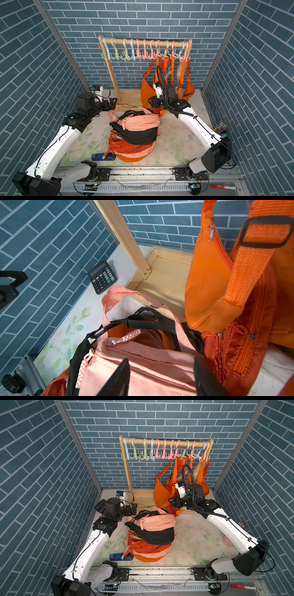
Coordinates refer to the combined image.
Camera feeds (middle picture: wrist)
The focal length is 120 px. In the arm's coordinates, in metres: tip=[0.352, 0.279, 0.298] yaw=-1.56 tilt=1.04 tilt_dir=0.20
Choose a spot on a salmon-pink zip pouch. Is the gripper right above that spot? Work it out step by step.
Salmon-pink zip pouch: pixel (143, 364)
Where the gripper would land: (183, 368)
Error right in the image ≈ -0.073 m
Error up in the image ≈ 0.006 m
Image right, in the arm's axes = (cos(yaw), sin(yaw)) = (cos(-1.56), sin(-1.56)) = (0.011, -1.000)
Image up, in the arm's axes = (-sin(yaw), cos(yaw)) = (1.000, 0.011)
Move = error right * image right + error up * image up = -0.073 * (0.011, -1.000) + 0.006 * (1.000, 0.011) = (0.005, 0.073) m
Goal = tip + move = (0.352, 0.279) + (0.005, 0.073) = (0.357, 0.352) m
Length of the move = sqrt(0.005^2 + 0.073^2) = 0.073 m
Lined up (within 0.02 m)? 0.073 >= 0.02, so no
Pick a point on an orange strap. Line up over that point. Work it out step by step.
Orange strap: pixel (251, 262)
Where the gripper would land: (183, 368)
Error right in the image ≈ 0.090 m
Error up in the image ≈ 0.074 m
Image right, in the arm's axes = (cos(yaw), sin(yaw)) = (cos(-1.56), sin(-1.56)) = (0.011, -1.000)
Image up, in the arm's axes = (-sin(yaw), cos(yaw)) = (1.000, 0.011)
Move = error right * image right + error up * image up = 0.090 * (0.011, -1.000) + 0.074 * (1.000, 0.011) = (0.075, -0.089) m
Goal = tip + move = (0.352, 0.279) + (0.075, -0.089) = (0.427, 0.190) m
Length of the move = sqrt(0.075^2 + (-0.089)^2) = 0.116 m
Already lined up (within 0.02 m)? 0.116 >= 0.02, so no
